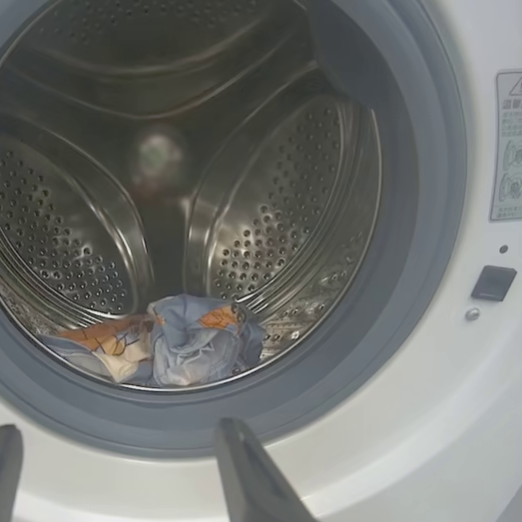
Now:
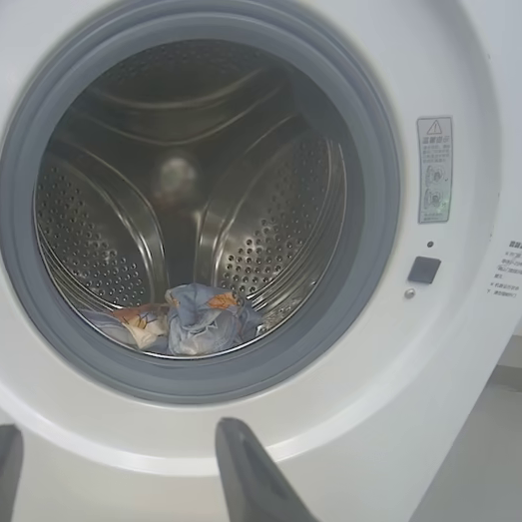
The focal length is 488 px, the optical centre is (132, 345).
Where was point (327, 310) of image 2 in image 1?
[362, 338]
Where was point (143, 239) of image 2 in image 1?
[121, 233]
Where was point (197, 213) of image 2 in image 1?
[184, 200]
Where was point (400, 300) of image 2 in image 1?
[460, 323]
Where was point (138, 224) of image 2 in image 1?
[114, 215]
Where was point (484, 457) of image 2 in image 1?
hidden
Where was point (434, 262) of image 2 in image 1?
[508, 273]
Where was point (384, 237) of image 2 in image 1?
[443, 240]
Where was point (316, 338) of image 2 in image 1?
[347, 374]
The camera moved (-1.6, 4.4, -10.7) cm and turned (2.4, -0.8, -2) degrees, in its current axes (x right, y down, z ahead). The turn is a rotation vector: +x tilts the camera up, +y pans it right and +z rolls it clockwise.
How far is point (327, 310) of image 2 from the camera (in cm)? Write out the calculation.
In image 1: (362, 338)
Lens distortion: small
Corrected for the turn = (362, 338) rotated by (-2.4, 0.8, 2) degrees = (370, 367)
Disparity in y = 367 - 310 = 57 px
Pixels from centre = 367 - 345 = 22 px
Depth = (focal length * move down - pixels from centre * move ahead) / disparity = (488 * 4.4 - 22 * (-10.7)) / 57 = (2147.2 - (-235.4)) / 57 = 2382.6 / 57 = 41.8 cm
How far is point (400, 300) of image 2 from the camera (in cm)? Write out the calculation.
In image 1: (460, 323)
Lens distortion: small
Corrected for the turn = (460, 323) rotated by (-2.4, 0.8, 2) degrees = (470, 355)
Disparity in x = 470 - 400 = 70 px
Pixels from centre = 470 - 132 = 338 px
Depth = (focal length * move right - pixels from centre * move ahead) / disparity = (488 * (-1.6) - 338 * (-10.7)) / 70 = (-780.8 - (-3616.6)) / 70 = 2835.8 / 70 = 40.5 cm
